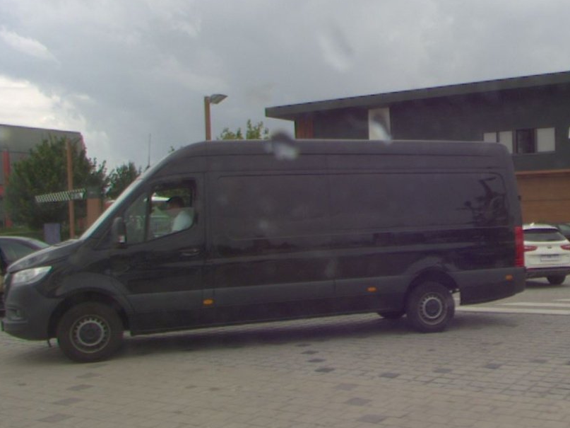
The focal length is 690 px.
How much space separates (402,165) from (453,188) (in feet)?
2.67

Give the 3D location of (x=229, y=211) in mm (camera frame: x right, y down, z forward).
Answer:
(-651, -18, 9017)

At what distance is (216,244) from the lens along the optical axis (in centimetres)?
896

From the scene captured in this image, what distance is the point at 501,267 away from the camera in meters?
9.63

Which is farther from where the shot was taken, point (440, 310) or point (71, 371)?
point (440, 310)

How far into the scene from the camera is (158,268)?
8.84 meters

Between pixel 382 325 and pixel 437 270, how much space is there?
4.17 feet

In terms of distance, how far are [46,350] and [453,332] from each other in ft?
17.3

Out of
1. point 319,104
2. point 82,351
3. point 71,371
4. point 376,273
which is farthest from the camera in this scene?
point 319,104

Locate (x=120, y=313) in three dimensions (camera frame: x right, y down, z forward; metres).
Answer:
(-1.97, 1.18, 9.10)

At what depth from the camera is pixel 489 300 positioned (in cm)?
965

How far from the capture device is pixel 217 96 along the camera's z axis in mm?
24608

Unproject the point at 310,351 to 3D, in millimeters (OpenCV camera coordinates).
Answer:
(316, 1600, 8495)

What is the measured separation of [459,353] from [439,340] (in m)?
0.96

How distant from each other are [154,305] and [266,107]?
4207cm

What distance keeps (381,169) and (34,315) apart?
4511 mm

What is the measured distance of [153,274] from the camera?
347 inches

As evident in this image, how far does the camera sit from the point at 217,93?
80.6ft

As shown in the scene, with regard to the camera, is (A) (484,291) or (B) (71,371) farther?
(A) (484,291)

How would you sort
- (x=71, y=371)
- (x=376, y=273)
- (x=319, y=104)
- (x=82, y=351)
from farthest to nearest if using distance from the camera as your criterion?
1. (x=319, y=104)
2. (x=376, y=273)
3. (x=82, y=351)
4. (x=71, y=371)

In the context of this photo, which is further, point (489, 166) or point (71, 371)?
point (489, 166)

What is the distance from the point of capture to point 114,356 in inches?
351

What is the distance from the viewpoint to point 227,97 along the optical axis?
24884 mm
